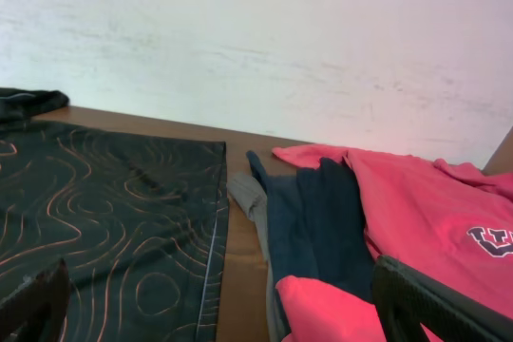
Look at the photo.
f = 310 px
do i go right to grab the navy garment located at (316, 219)? (yes/no)

yes

do i go right to grab the black fabric located at (42, 190)? (yes/no)

no

If I'm looking through this camera, how far away is the black fabric located at (42, 190), in centimetres? Say it as you would aloud.

thirty-seven centimetres

After a 60 centimetres push forward along its pointing axis, is the end effector still shy of the navy garment located at (316, 219)? (yes/no)

no

